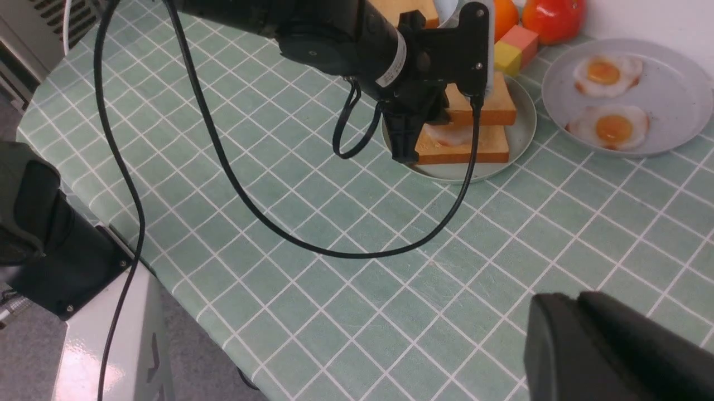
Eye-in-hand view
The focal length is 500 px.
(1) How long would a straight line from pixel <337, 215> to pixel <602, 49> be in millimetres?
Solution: Best guess: 412 mm.
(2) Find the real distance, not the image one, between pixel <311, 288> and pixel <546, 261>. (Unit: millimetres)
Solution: Looks like 254 mm.
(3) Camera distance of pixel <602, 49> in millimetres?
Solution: Approximately 667 mm.
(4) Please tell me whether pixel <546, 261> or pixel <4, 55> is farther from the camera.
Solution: pixel <4, 55>
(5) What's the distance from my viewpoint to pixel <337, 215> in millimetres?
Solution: It's about 607 mm away.
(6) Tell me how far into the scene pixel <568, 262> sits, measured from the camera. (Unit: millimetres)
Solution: Somewhere near 529 mm.
